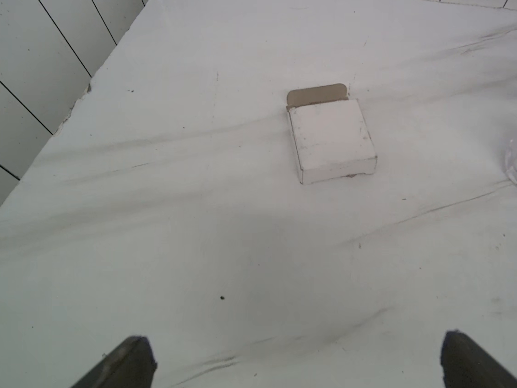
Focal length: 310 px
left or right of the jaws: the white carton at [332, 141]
With respect to the fingers, the white carton at [332, 141] is located on the right.

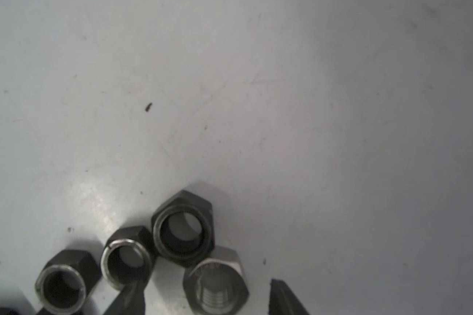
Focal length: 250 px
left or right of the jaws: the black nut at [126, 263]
With respect to the fingers, the black nut at [126, 263] is located on the left.

